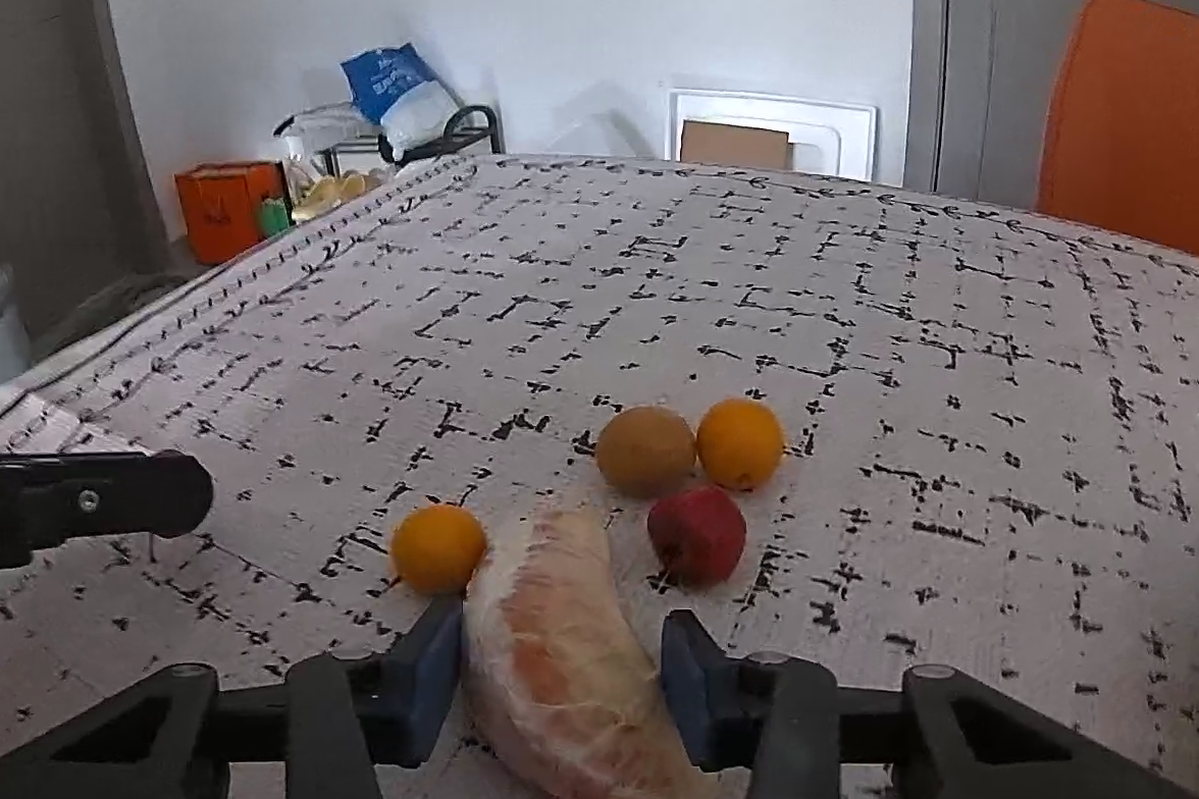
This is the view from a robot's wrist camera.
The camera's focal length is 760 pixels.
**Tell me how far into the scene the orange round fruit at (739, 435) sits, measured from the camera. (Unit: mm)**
204 mm.

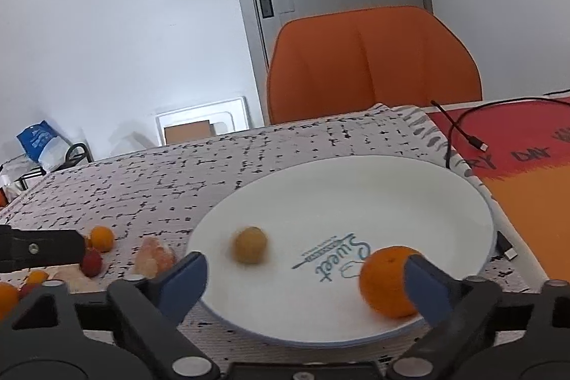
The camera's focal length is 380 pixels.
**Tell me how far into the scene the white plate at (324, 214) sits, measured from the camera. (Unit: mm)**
309 mm.

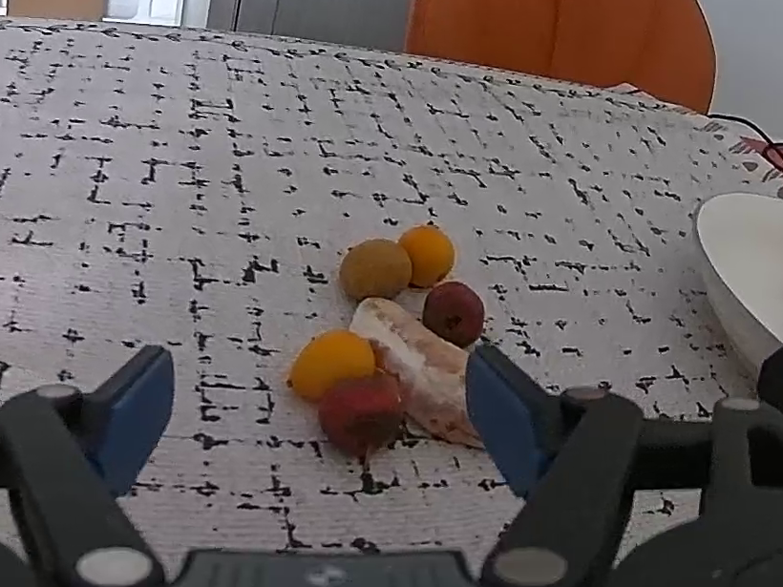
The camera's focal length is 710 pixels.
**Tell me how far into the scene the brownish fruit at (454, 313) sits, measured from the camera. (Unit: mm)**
258 mm.

